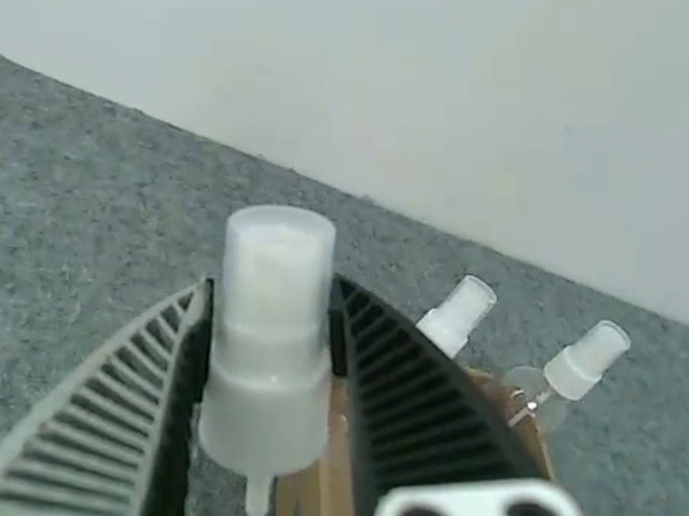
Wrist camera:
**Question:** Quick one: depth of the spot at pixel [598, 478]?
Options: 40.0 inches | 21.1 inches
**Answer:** 21.1 inches

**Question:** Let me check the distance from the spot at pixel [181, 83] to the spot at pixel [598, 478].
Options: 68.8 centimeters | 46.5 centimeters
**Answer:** 46.5 centimeters

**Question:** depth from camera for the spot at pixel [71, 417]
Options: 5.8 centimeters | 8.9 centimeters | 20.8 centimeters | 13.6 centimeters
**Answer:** 8.9 centimeters

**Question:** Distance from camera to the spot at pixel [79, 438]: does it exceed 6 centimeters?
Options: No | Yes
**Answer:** Yes

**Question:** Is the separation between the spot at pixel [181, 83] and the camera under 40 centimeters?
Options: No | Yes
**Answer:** No

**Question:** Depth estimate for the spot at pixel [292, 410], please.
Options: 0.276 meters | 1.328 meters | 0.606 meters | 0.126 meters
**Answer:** 0.126 meters

